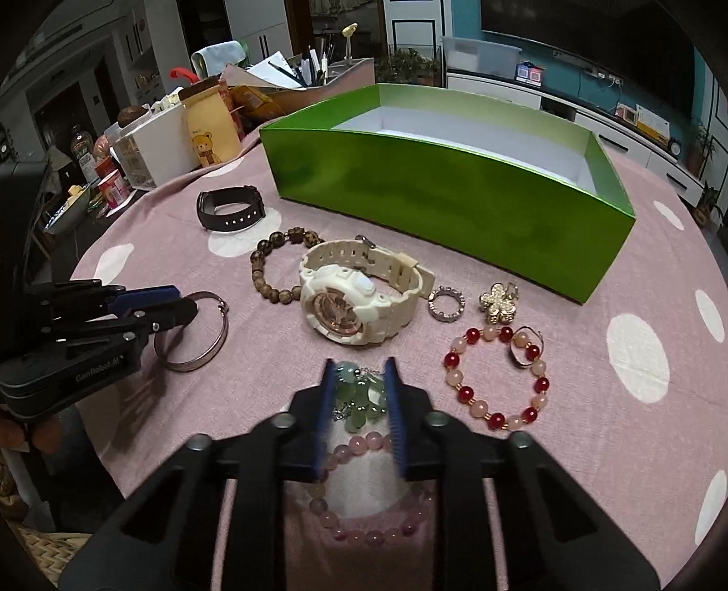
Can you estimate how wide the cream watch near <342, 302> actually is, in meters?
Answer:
Roughly 0.063 m.
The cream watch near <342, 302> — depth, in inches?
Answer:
The camera is 5.1 in from the cream watch near <342, 302>.
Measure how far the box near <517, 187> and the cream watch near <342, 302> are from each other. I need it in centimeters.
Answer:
Estimated: 10.9 cm.
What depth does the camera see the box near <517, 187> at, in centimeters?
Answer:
About 12.4 cm.
